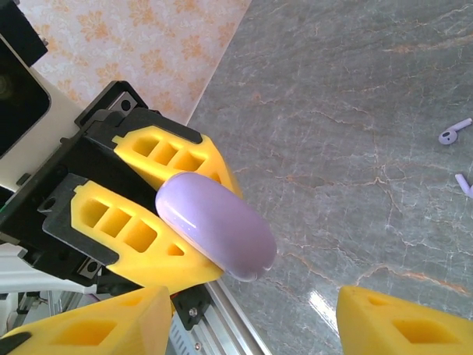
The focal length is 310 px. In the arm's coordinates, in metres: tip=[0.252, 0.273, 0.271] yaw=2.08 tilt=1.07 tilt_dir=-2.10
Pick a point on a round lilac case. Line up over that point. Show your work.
Round lilac case: pixel (203, 211)
Going straight down, the gripper lands at: (451, 308)
Error right in the image ≈ -0.009 m
Error up in the image ≈ 0.027 m
Image right, in the arm's axes = (cos(yaw), sin(yaw)) = (cos(2.08), sin(2.08)) = (-0.487, 0.873)
Image up, in the arm's axes = (-sin(yaw), cos(yaw)) = (-0.873, -0.487)
Move = error right × image right + error up × image up = -0.009 × (-0.487, 0.873) + 0.027 × (-0.873, -0.487) = (-0.019, -0.021) m
New position = tip + move = (0.252, 0.273) + (-0.019, -0.021) = (0.233, 0.252) m
Length of the move = √((-0.019)² + (-0.021)²) = 0.028 m
Already lined up (within 0.02 m)? 0.028 ≥ 0.02, so no
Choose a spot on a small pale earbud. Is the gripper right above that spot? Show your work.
Small pale earbud: pixel (447, 136)
Going straight down, the gripper lands at: (451, 308)
Error right in the image ≈ 0.035 m
Error up in the image ≈ 0.151 m
Image right, in the arm's axes = (cos(yaw), sin(yaw)) = (cos(2.08), sin(2.08)) = (-0.487, 0.873)
Image up, in the arm's axes = (-sin(yaw), cos(yaw)) = (-0.873, -0.487)
Move = error right × image right + error up × image up = 0.035 × (-0.487, 0.873) + 0.151 × (-0.873, -0.487) = (-0.149, -0.043) m
New position = tip + move = (0.252, 0.273) + (-0.149, -0.043) = (0.103, 0.230) m
Length of the move = √((-0.149)² + (-0.043)²) = 0.155 m
Lined up (within 0.02 m)? 0.155 ≥ 0.02, so no
